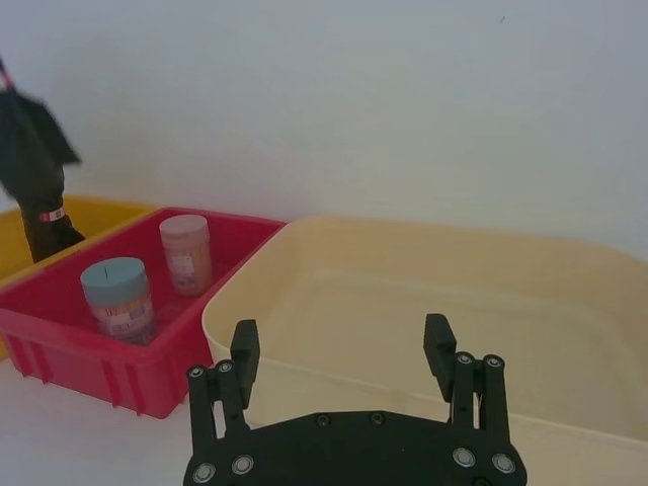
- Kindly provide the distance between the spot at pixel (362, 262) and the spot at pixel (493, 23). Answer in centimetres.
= 27.3
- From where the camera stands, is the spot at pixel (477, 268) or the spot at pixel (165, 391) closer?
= spot at pixel (165, 391)
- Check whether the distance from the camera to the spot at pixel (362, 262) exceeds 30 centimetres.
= Yes
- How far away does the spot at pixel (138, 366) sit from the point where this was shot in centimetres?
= 26.4
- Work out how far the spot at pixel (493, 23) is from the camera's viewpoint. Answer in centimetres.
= 34.2
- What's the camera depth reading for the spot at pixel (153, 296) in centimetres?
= 44.8
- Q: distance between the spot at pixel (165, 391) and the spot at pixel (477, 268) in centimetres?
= 32.9
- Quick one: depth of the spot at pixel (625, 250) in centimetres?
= 39.9
